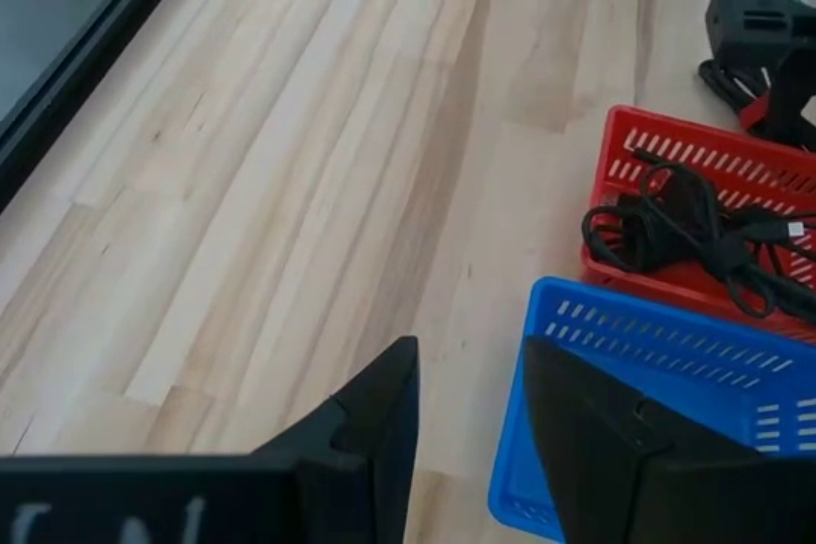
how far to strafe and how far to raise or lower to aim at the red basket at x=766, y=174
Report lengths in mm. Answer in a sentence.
Adjust 190mm right and 14mm up.

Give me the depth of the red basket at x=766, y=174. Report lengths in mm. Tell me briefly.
289mm.

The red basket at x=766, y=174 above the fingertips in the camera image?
Yes.

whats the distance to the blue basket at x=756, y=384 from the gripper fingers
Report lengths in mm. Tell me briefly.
Around 227mm, I'd say.

